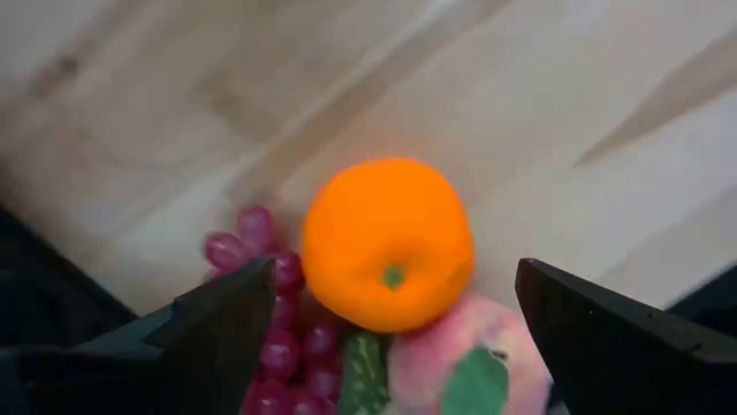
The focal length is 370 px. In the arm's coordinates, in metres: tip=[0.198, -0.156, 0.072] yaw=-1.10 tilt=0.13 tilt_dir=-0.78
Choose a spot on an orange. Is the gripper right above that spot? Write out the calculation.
Orange: at (387, 241)
Where the gripper would land: (382, 223)
Error right in the picture ≈ 0.002 m
Error up in the picture ≈ -0.007 m
Picture right, in the arm's axes = (cos(yaw), sin(yaw)) = (cos(-1.10), sin(-1.10)) = (0.454, -0.891)
Picture up, in the arm's axes = (-sin(yaw), cos(yaw)) = (0.891, 0.454)
Move = error right * picture right + error up * picture up = 0.002 * (0.454, -0.891) + (-0.007) * (0.891, 0.454) = (-0.005, -0.005) m
New position = tip + move = (0.198, -0.156) + (-0.005, -0.005) = (0.193, -0.161) m
Distance to move = sqrt((-0.005)^2 + (-0.005)^2) = 0.007 m
Lined up (within 0.02 m)? 0.007 < 0.02, so yes
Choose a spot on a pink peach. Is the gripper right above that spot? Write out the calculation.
Pink peach: at (462, 375)
Where the gripper would land: (382, 223)
Error right in the picture ≈ 0.034 m
Error up in the picture ≈ -0.068 m
Picture right, in the arm's axes = (cos(yaw), sin(yaw)) = (cos(-1.10), sin(-1.10)) = (0.454, -0.891)
Picture up, in the arm's axes = (-sin(yaw), cos(yaw)) = (0.891, 0.454)
Move = error right * picture right + error up * picture up = 0.034 * (0.454, -0.891) + (-0.068) * (0.891, 0.454) = (-0.045, -0.061) m
New position = tip + move = (0.198, -0.156) + (-0.045, -0.061) = (0.153, -0.217) m
Distance to move = sqrt((-0.045)^2 + (-0.061)^2) = 0.076 m
Lined up (within 0.02 m)? 0.076 >= 0.02, so no
